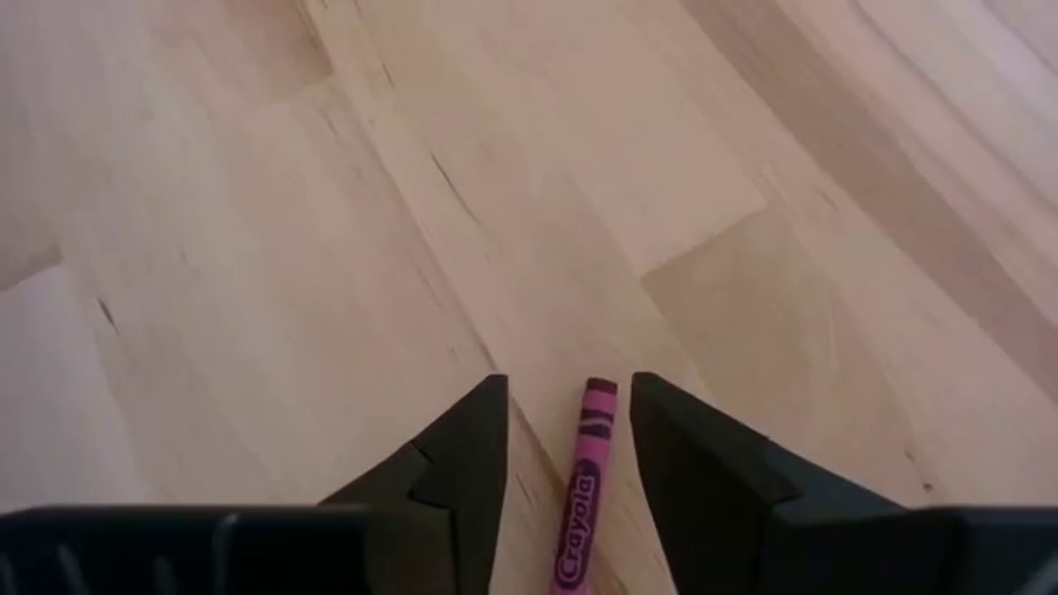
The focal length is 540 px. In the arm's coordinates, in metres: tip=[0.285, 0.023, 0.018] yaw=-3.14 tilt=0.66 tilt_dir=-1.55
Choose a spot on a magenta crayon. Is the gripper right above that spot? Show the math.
Magenta crayon: pixel (586, 480)
Spot straight below the gripper: (568, 406)
Error right in the image ≈ 0.004 m
Error up in the image ≈ -0.018 m
Image right, in the arm's axes = (cos(yaw), sin(yaw)) = (cos(-3.14), sin(-3.14)) = (-1.000, -0.002)
Image up, in the arm's axes = (-sin(yaw), cos(yaw)) = (0.002, -1.000)
Move = error right × image right + error up × image up = 0.004 × (-1.000, -0.002) + (-0.018) × (0.002, -1.000) = (-0.004, 0.018) m
New position = tip + move = (0.285, 0.023) + (-0.004, 0.018) = (0.281, 0.041) m
Length of the move = √((-0.004)² + 0.018²) = 0.018 m
Lined up (within 0.02 m)? 0.018 < 0.02, so yes
